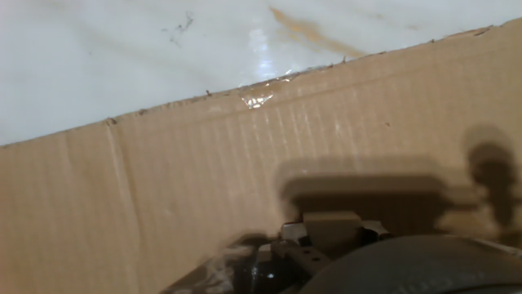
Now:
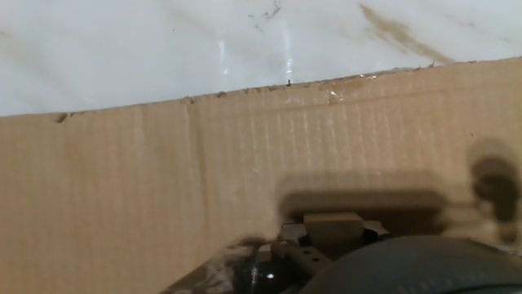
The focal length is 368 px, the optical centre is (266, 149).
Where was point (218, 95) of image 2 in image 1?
[140, 113]
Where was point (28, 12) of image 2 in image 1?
out of view
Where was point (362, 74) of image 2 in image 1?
[278, 77]
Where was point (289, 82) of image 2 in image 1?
[207, 92]
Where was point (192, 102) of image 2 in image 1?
[115, 122]
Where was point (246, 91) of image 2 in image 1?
[168, 105]
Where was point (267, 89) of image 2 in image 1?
[188, 101]
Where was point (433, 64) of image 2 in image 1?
[344, 59]
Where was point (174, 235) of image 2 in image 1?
[113, 256]
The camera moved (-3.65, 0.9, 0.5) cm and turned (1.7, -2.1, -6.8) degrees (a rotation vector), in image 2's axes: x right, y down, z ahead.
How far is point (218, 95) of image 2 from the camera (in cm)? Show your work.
In image 1: (140, 113)
Lens distortion: small
With the camera's turn undone = (140, 113) rotated by (-1.7, 2.1, 6.8) degrees = (160, 111)
Parallax in x = 160 - 218 = -58 px
Pixels from centre = 160 - 266 = -106 px
Depth = (focal length · move right - pixels from centre · move ahead) / parallax = (368 · (-3.65) - (-106) · 0.5) / (-58) = (-1343.2 - (-53)) / (-58) = -1290.2 / (-58) = 22.2 cm
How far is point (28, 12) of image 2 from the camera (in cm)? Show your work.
In image 1: out of view, so can't triangulate
Estimated depth ≈ 23.6 cm
